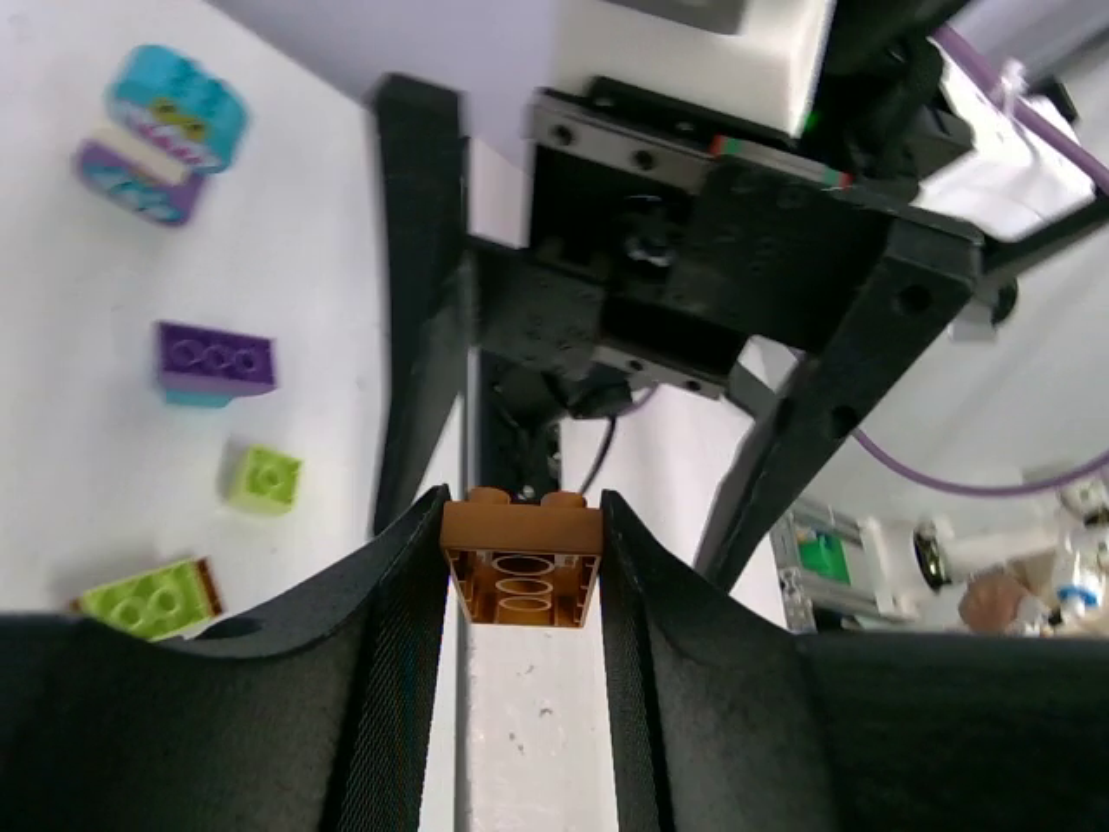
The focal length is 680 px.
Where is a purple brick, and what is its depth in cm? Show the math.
Location: (217, 363)
Edges: (158, 356), (272, 364)
Apparent size = √((272 − 158)² + (364 − 356)²) = 114 px
True size ≈ 5.9 cm
Distance from the camera = focal length × true size ÷ apparent size = 680 × 5.9 ÷ 114 = 35.2 cm
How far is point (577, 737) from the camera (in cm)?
51.3
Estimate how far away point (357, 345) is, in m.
0.493
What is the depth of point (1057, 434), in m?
1.461
